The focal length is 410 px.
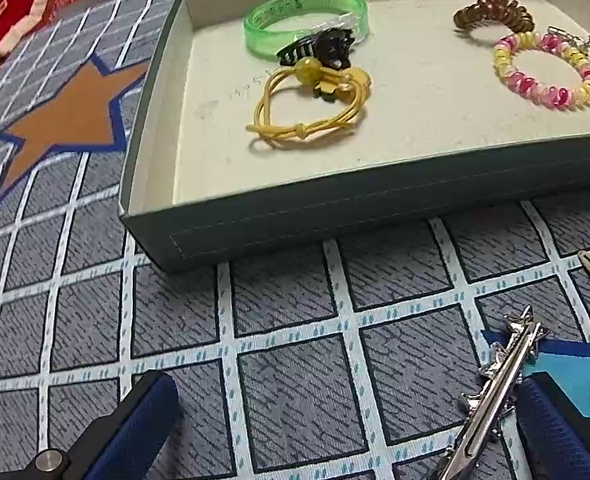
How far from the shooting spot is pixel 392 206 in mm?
132

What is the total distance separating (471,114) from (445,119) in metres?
0.014

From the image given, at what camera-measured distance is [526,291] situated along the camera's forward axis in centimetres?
12.1

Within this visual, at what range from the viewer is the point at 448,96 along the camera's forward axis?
6.97 inches

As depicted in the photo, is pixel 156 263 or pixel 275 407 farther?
pixel 156 263

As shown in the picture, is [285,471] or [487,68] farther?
[487,68]

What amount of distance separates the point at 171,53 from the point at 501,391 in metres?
0.221

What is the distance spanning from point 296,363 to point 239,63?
0.175 m

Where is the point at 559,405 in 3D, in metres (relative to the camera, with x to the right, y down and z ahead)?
(0.064, 0.041, 0.079)

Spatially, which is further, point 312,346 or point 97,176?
point 97,176

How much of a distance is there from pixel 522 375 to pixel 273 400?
77 millimetres

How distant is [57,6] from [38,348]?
152.3 centimetres

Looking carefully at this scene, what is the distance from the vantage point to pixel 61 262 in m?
0.162

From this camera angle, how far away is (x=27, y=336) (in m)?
0.143

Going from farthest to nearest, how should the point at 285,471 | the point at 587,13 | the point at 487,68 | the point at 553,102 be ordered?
the point at 587,13 > the point at 487,68 > the point at 553,102 > the point at 285,471

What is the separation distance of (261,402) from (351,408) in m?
0.027

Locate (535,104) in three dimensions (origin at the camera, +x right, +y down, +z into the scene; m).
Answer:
(0.117, -0.069, 0.169)

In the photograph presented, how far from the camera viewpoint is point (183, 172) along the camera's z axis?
17.6 cm

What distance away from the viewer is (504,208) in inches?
5.53

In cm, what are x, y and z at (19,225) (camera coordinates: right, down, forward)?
(-14.8, -0.9, 18.2)

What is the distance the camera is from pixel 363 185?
0.121 meters

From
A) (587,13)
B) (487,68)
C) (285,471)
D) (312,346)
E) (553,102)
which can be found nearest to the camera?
(285,471)

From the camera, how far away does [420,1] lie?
0.243 m
